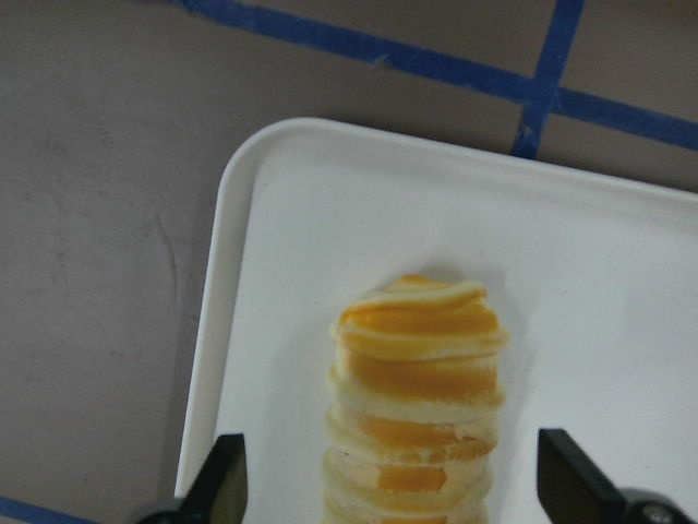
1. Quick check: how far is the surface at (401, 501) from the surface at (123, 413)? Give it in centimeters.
13.0
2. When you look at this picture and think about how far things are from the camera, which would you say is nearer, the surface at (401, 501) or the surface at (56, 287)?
surface at (401, 501)
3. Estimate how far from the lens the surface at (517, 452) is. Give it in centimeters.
21.7
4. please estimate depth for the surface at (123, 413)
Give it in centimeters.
22.5
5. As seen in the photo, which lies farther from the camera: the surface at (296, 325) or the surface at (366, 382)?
surface at (296, 325)
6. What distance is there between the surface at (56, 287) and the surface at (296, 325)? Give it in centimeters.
10.4
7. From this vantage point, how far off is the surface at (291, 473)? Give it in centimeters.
22.5
